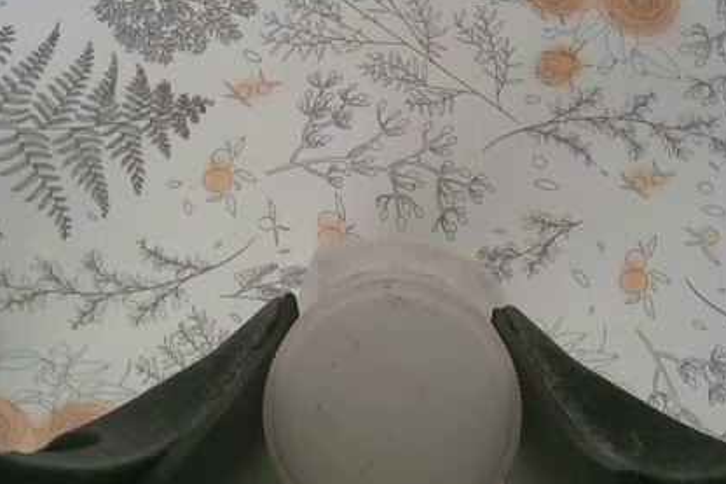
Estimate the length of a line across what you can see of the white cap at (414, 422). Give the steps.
Physical size: about 4.3 cm
Edges: (282, 342), (503, 476)
Apparent size = sqrt((503 - 282)^2 + (476 - 342)^2) = 258 px
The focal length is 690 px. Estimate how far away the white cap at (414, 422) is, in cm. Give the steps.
Distance = focal length * physical size / apparent size = 690 * 4.3 / 258 = 11.5 cm
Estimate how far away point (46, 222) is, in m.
0.306
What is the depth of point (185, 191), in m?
0.311
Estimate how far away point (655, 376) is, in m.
0.307
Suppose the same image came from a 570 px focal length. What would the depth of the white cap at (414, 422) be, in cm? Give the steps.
Distance = focal length * physical size / apparent size = 570 * 4.3 / 258 = 9.5 cm
